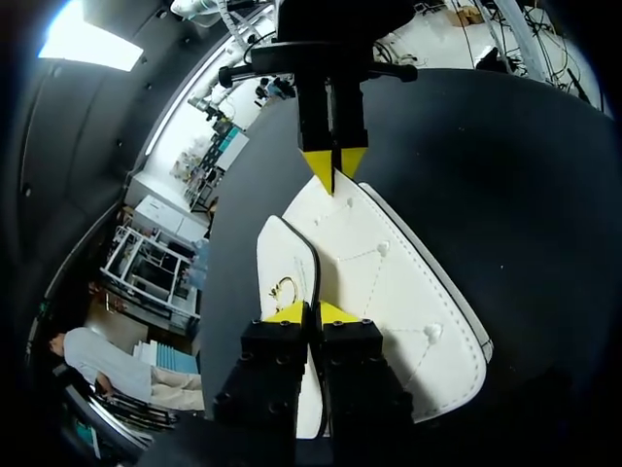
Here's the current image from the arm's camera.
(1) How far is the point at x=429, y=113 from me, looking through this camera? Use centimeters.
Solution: 18.6 cm
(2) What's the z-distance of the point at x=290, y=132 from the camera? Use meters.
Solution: 0.575 m
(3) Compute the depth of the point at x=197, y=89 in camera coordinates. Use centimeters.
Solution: 116.3 cm
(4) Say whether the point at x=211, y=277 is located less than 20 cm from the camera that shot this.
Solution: nope
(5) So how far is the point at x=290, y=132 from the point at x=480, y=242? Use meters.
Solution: 0.590 m
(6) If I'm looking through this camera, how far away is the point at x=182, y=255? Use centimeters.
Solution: 393.6 cm
